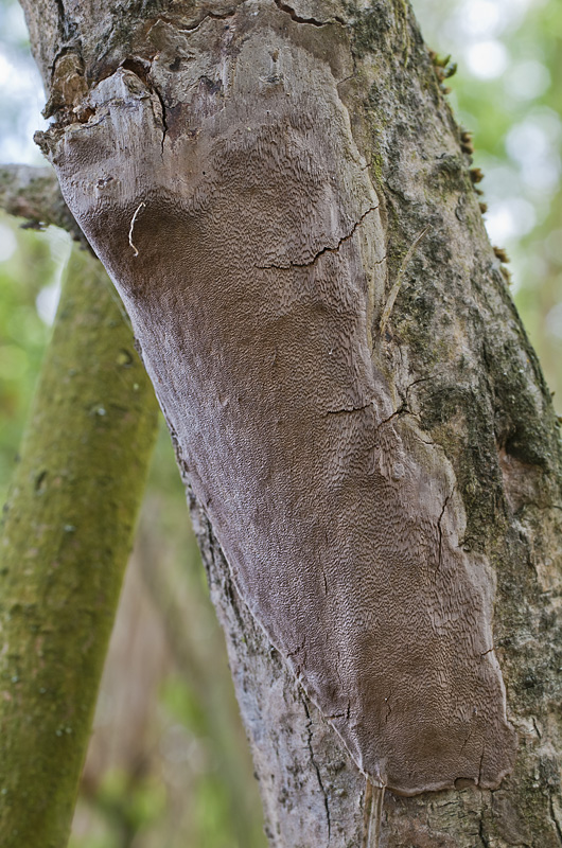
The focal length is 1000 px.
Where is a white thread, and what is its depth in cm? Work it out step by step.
Location: (133, 226)
Edges: (135, 254), (141, 201)
Span in pixels = sqrt((141 - 135)^2 + (254 - 201)^2) = 53 px
Actual span ≈ 1.4 cm
Distance from the camera = focal length * actual span / span in pixels = 1000 * 1.4 / 53 = 26.4 cm
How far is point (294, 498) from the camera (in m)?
0.27
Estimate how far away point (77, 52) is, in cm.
28.0
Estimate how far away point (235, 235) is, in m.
0.27
